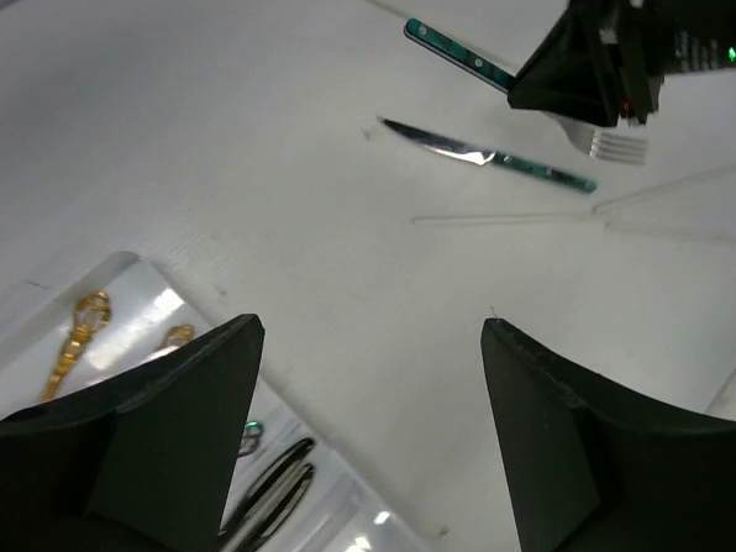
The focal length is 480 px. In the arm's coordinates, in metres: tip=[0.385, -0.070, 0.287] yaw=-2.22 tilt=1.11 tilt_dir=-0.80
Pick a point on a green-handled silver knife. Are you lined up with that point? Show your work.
Green-handled silver knife: pixel (432, 141)
Spot straight below the gripper: (297, 355)
Gap right in the picture: about 0.117 m
Gap up in the picture: about 0.199 m
Picture right, in the arm's axes = (cos(yaw), sin(yaw)) = (cos(-2.22), sin(-2.22)) = (-0.605, -0.797)
Picture up, in the arm's axes = (-sin(yaw), cos(yaw)) = (0.797, -0.605)
Move = gap right * picture right + gap up * picture up = 0.117 * (-0.605, -0.797) + 0.199 * (0.797, -0.605) = (0.088, -0.214) m
New position = tip + move = (0.385, -0.070) + (0.088, -0.214) = (0.473, -0.284) m
Distance to move = sqrt(0.088^2 + (-0.214)^2) = 0.231 m
Lined up (within 0.02 m)? 0.231 >= 0.02, so no
